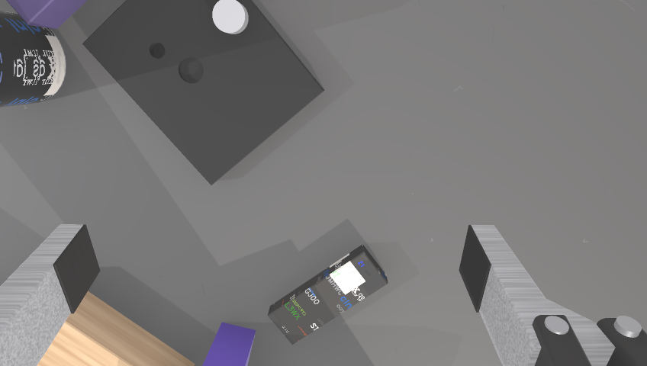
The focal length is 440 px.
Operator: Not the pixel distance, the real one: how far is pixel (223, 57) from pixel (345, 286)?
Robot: 6.4 inches
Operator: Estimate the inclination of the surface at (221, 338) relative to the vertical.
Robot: 0°
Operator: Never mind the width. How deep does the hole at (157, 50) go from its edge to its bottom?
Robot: 0.2 inches
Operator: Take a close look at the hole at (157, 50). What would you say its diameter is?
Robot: 0.4 inches
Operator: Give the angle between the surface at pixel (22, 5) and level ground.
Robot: 0°
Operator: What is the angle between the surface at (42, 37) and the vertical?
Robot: 0°
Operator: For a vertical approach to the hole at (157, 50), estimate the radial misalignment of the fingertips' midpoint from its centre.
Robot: 4.3 inches
